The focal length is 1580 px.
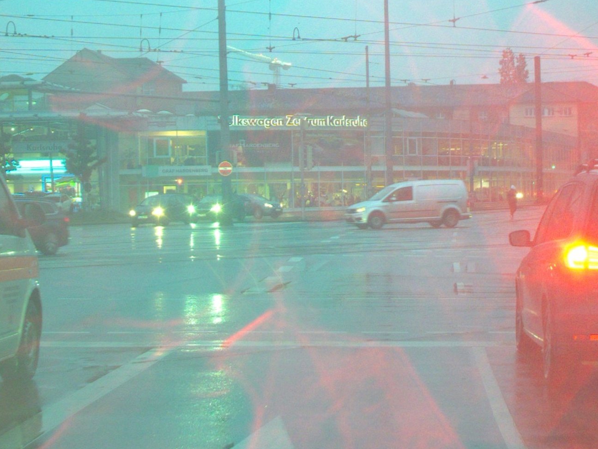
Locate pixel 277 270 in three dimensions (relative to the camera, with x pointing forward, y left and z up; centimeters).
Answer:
(6773, 91, -193)

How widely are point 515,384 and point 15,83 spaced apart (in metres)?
9.93

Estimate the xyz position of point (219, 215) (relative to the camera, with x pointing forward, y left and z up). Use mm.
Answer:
(67648, 3390, 387)

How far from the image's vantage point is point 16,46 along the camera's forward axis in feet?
64.8

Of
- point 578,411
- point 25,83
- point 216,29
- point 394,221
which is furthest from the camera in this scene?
point 216,29

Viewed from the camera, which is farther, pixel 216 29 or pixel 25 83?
pixel 216 29

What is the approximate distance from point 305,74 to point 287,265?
8102mm

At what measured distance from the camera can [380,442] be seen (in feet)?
32.1

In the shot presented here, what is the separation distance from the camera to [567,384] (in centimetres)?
1184

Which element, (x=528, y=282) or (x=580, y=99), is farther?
(x=580, y=99)

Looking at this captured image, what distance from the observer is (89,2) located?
19.7 metres

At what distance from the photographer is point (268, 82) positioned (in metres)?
67.4

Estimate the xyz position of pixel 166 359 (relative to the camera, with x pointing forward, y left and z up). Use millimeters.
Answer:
(14658, 1228, -1235)

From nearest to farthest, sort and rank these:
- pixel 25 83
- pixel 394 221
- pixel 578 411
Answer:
pixel 578 411 → pixel 25 83 → pixel 394 221

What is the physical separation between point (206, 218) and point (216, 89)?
18.0 ft

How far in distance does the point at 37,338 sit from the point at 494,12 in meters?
9.49

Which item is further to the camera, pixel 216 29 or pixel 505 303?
pixel 216 29

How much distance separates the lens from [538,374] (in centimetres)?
1185

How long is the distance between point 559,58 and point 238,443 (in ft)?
38.7

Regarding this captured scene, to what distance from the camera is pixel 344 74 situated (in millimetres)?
67277

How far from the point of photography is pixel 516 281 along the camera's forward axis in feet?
38.9

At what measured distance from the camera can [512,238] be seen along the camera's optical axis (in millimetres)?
11794

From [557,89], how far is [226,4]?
47872mm
